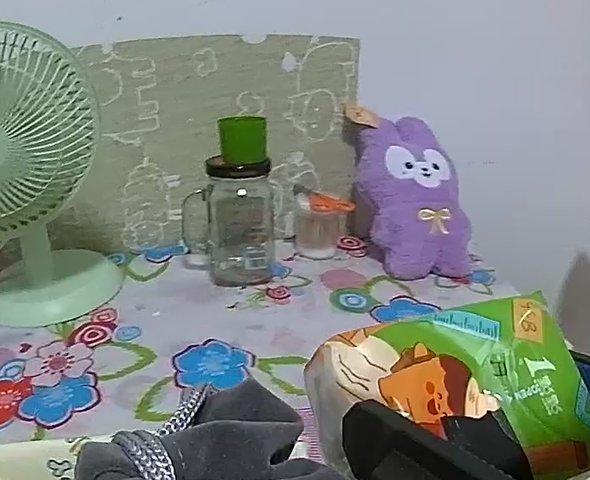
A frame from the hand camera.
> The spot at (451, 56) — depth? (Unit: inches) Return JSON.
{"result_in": 27.7}
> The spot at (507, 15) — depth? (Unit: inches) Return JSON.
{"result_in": 27.4}
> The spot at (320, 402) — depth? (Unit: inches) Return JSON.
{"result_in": 4.8}
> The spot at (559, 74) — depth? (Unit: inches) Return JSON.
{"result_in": 29.4}
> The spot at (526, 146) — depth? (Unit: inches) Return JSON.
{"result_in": 30.7}
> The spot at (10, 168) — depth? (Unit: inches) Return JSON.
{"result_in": 16.0}
